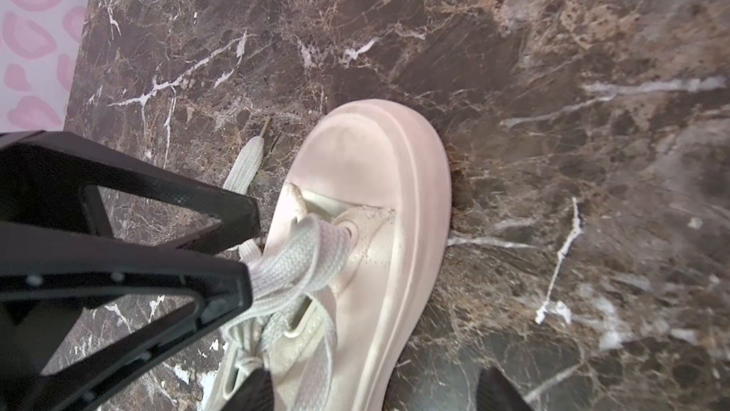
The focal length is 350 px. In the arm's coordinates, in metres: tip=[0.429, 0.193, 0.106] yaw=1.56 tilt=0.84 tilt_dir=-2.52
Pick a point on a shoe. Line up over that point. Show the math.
Shoe: at (345, 269)
Spot straight below the gripper: (473, 328)
Error right in the image ≈ -0.039 m
Error up in the image ≈ 0.028 m
Image right, in the arm's axes = (cos(yaw), sin(yaw)) = (cos(1.56), sin(1.56)) = (0.011, 1.000)
Image up, in the arm's axes = (-sin(yaw), cos(yaw)) = (-1.000, 0.011)
Move = error right × image right + error up × image up = -0.039 × (0.011, 1.000) + 0.028 × (-1.000, 0.011) = (-0.028, -0.039) m
New position = tip + move = (0.429, 0.193) + (-0.028, -0.039) = (0.401, 0.154) m
Distance to move = √((-0.028)² + (-0.039)²) = 0.048 m
Lined up to begin with (within 0.02 m)? 0.048 ≥ 0.02, so no
